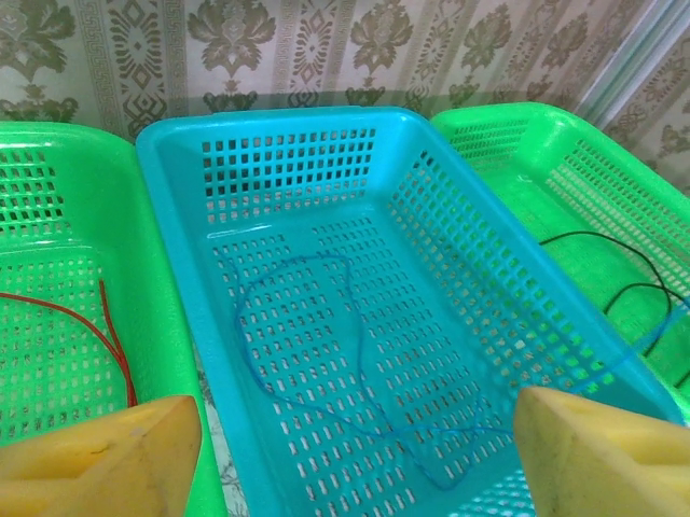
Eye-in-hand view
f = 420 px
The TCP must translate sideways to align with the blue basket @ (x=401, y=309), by 46 mm to the right.
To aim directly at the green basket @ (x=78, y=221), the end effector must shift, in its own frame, down.
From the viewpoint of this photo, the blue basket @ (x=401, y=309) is 387 mm away.
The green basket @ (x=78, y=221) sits 331 mm from the gripper's fingertips.
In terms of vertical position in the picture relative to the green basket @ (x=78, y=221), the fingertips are further down.
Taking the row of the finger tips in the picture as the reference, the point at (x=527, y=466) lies below it.
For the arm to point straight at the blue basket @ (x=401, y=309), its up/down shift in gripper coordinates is 139 mm down.
